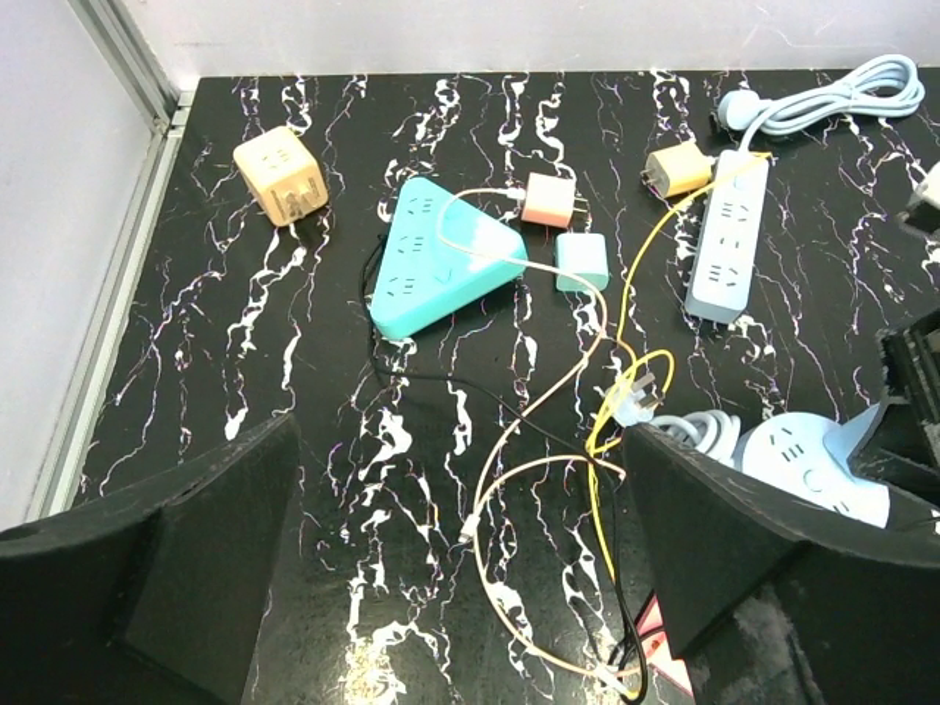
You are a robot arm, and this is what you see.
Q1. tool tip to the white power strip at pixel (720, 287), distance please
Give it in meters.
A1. approximately 0.381 m

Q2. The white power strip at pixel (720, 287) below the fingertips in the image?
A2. no

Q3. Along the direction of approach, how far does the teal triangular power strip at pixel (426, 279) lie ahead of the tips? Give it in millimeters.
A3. approximately 261 mm

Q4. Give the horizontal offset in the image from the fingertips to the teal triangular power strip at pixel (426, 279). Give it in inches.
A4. 1.4 in to the left

